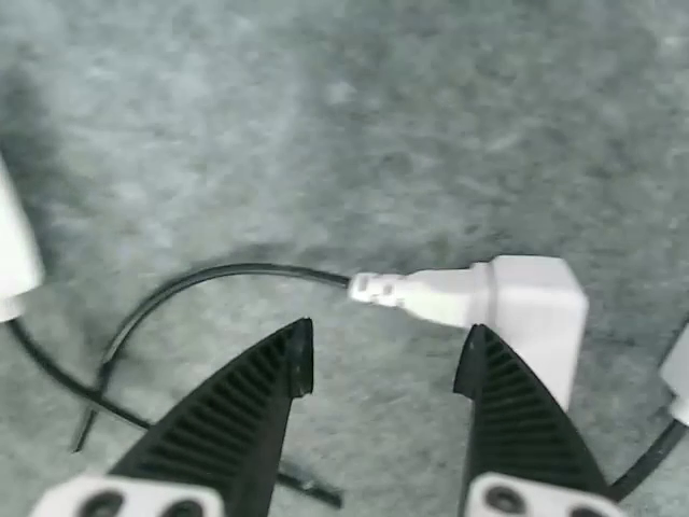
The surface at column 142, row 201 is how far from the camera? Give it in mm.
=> 144
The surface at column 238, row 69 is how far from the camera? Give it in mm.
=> 131
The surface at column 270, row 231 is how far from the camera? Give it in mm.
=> 145
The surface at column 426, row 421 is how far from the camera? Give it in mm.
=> 165
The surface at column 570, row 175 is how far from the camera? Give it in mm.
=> 135
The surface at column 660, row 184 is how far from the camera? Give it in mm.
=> 135
